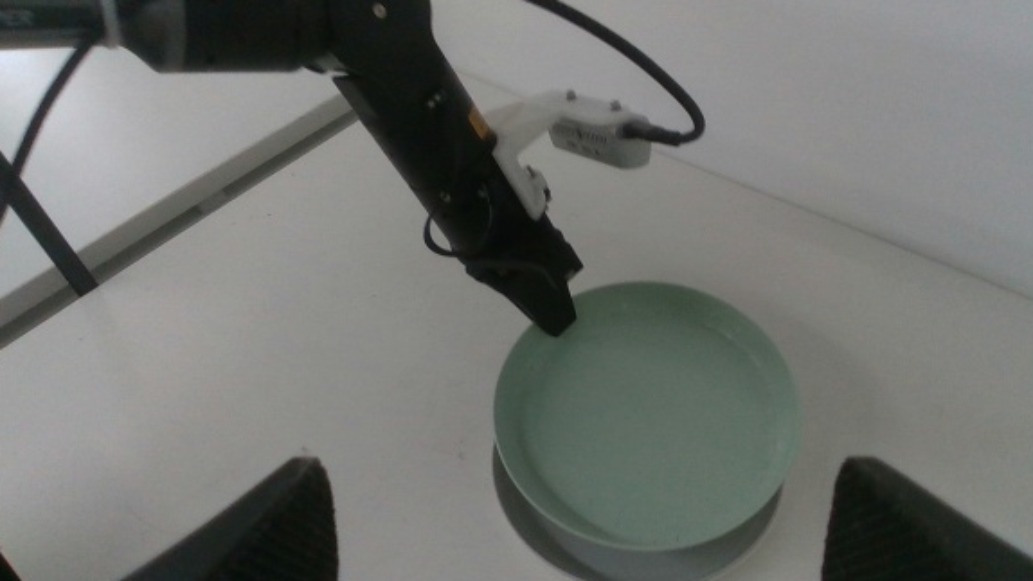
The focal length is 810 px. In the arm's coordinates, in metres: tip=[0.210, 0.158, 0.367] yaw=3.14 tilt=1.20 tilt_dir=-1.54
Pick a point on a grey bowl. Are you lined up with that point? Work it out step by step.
Grey bowl: pixel (565, 538)
Spot straight below the gripper: below the picture
Error right in the picture ~ -0.020 m
Error up in the picture ~ 0.213 m
Picture right, in the arm's axes = (cos(yaw), sin(yaw)) = (cos(3.14), sin(3.14)) = (-1.000, 0.002)
Picture up, in the arm's axes = (-sin(yaw), cos(yaw)) = (-0.002, -1.000)
Move = error right * picture right + error up * picture up = -0.020 * (-1.000, 0.002) + 0.213 * (-0.002, -1.000) = (0.020, -0.213) m
Goal = tip + move = (0.210, 0.158) + (0.020, -0.213) = (0.230, -0.055) m
Distance to move = sqrt(0.020**2 + (-0.213)**2) = 0.214 m
Lined up (within 0.02 m)? 0.214 >= 0.02, so no
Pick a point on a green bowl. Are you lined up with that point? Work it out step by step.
Green bowl: pixel (655, 412)
Spot straight below the gripper: below the picture
Error right in the picture ~ 0.041 m
Error up in the picture ~ 0.272 m
Picture right, in the arm's axes = (cos(yaw), sin(yaw)) = (cos(3.14), sin(3.14)) = (-1.000, 0.002)
Picture up, in the arm's axes = (-sin(yaw), cos(yaw)) = (-0.002, -1.000)
Move = error right * picture right + error up * picture up = 0.041 * (-1.000, 0.002) + 0.272 * (-0.002, -1.000) = (-0.042, -0.272) m
Goal = tip + move = (0.210, 0.158) + (-0.042, -0.272) = (0.168, -0.114) m
Distance to move = sqrt((-0.042)**2 + (-0.272)**2) = 0.275 m
Lined up (within 0.02 m)? 0.275 >= 0.02, so no
